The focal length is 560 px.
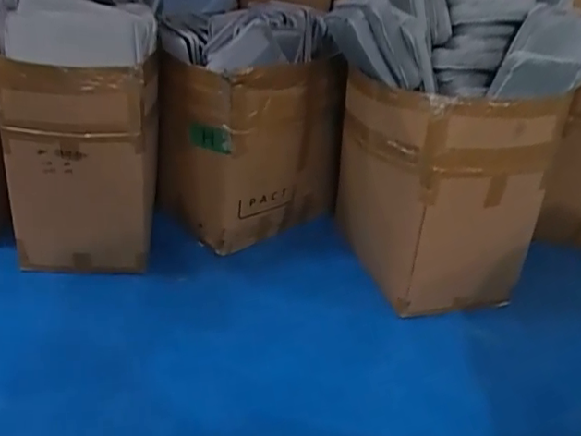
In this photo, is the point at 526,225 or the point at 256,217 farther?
the point at 256,217

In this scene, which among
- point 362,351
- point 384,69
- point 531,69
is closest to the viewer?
point 531,69

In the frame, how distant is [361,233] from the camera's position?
6.009ft

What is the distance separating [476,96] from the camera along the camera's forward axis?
4.924 ft

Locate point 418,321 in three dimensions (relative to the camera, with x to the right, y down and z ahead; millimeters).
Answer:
(382, 311, 1708)

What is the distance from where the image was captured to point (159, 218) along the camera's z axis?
1870mm

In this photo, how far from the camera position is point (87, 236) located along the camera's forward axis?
66.26 inches

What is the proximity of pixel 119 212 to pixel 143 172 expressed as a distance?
0.524ft

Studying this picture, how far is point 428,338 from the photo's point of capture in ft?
5.46

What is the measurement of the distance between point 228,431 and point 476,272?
857mm

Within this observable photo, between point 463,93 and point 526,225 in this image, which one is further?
point 526,225

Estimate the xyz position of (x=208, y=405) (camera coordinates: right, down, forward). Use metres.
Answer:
(-0.222, 0.507, 1.506)

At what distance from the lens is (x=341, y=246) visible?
189.2cm

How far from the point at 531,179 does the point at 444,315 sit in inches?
18.61

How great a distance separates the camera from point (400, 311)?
172.7 cm

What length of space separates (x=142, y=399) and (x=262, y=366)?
0.35 meters

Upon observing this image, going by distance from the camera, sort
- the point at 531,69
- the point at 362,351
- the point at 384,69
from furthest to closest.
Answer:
the point at 384,69, the point at 362,351, the point at 531,69

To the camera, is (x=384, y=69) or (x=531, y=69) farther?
(x=384, y=69)

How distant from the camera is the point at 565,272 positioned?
85.57 inches

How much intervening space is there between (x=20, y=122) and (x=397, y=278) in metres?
1.14

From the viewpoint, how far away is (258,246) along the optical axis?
75.92 inches

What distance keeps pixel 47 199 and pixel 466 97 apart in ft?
3.88

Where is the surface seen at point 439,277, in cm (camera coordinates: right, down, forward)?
(44.0, 17.7, 170.1)
